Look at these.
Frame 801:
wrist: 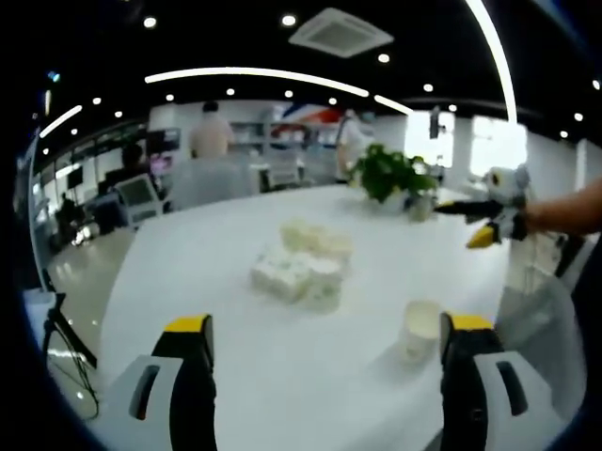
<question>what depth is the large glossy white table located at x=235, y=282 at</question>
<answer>Approximately 0.39 m</answer>
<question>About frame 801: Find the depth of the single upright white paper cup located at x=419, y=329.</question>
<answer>Approximately 0.20 m</answer>
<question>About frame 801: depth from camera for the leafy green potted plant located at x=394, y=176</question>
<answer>Approximately 0.74 m</answer>
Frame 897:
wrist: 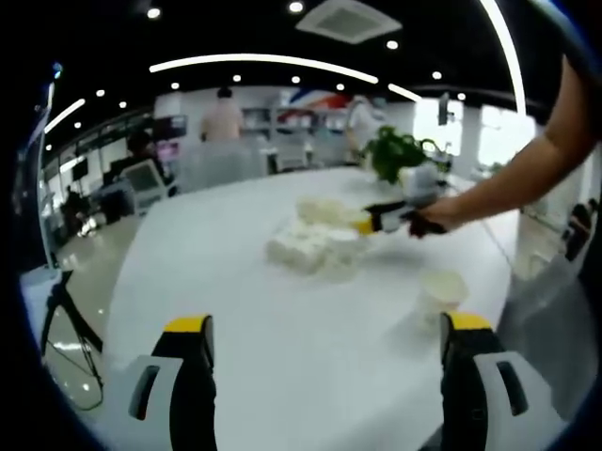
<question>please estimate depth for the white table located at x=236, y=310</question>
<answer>Approximately 0.28 m</answer>
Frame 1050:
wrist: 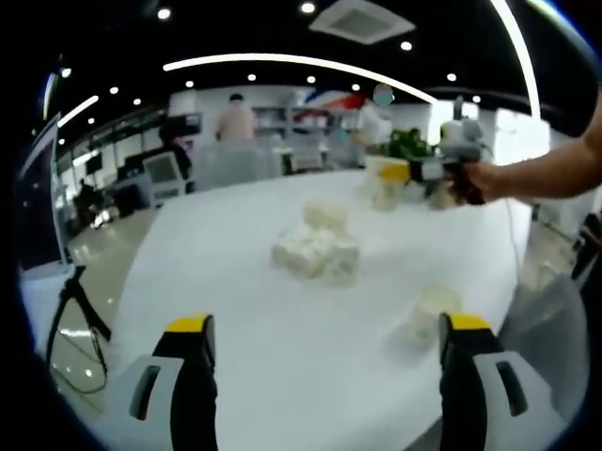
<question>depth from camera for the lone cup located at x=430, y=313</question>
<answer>Approximately 0.20 m</answer>
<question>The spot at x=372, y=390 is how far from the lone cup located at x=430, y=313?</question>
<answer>Approximately 0.12 m</answer>
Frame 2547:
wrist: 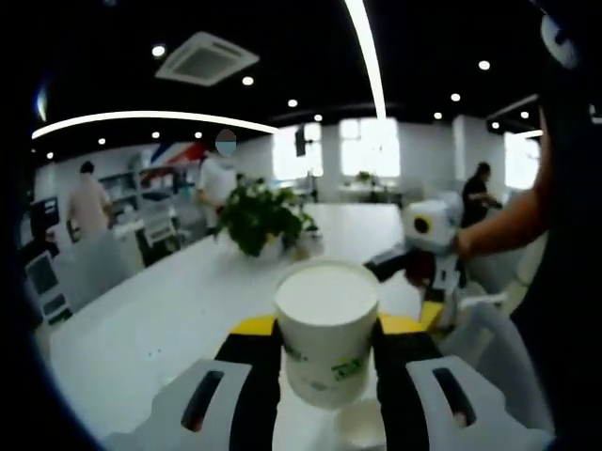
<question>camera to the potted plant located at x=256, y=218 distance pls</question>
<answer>Approximately 0.66 m</answer>
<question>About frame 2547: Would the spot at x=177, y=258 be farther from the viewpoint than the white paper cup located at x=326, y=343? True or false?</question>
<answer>True</answer>
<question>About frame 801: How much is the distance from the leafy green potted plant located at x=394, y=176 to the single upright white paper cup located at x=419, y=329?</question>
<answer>Approximately 0.66 m</answer>
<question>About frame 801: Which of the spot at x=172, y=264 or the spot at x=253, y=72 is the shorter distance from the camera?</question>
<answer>The spot at x=172, y=264</answer>
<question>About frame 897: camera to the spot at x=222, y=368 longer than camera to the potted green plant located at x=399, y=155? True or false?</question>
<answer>False</answer>
